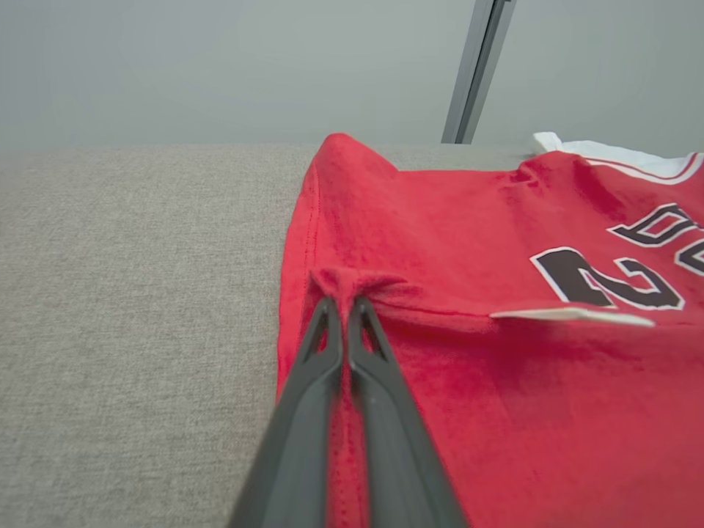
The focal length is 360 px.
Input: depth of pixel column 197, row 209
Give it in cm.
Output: 22.9 cm
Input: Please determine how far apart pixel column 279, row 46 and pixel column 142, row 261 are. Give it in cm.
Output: 42.3 cm
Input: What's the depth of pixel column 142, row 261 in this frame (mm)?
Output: 189 mm
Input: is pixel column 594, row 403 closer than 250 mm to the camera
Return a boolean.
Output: true
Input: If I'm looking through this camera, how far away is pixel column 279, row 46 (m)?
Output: 0.487 m
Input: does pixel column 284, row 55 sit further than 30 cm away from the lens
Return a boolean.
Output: true
